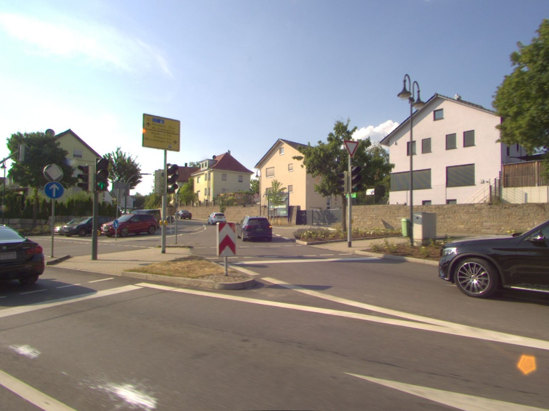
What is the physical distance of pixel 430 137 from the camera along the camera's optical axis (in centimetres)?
3185

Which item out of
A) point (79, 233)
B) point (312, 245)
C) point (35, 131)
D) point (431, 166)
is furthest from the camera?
point (35, 131)

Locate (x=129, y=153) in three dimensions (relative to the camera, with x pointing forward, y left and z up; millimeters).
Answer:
(44544, 18914, 6568)

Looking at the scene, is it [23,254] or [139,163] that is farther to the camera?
[139,163]

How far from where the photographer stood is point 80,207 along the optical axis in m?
37.6

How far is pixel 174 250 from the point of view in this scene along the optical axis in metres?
14.5

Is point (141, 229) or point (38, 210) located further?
point (38, 210)

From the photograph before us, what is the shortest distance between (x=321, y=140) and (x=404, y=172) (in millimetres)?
15517

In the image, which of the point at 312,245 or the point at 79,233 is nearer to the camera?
the point at 312,245

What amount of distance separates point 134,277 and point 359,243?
36.4ft

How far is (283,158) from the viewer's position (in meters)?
47.4

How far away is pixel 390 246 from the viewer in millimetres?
14034

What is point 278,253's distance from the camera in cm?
1326

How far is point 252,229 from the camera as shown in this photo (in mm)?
18589

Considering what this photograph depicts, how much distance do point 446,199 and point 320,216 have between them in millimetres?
12292

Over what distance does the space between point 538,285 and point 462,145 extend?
28.0 m

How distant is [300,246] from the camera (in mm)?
16166

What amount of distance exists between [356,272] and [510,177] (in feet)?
75.7

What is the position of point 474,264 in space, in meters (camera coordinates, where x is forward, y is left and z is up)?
(6.09, -3.65, -1.04)

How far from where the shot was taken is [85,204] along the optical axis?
38.2m

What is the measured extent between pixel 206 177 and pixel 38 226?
3730cm

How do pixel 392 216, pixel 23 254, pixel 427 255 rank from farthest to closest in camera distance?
1. pixel 392 216
2. pixel 427 255
3. pixel 23 254

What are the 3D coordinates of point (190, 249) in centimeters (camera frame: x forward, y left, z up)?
(1517, 379, -189)
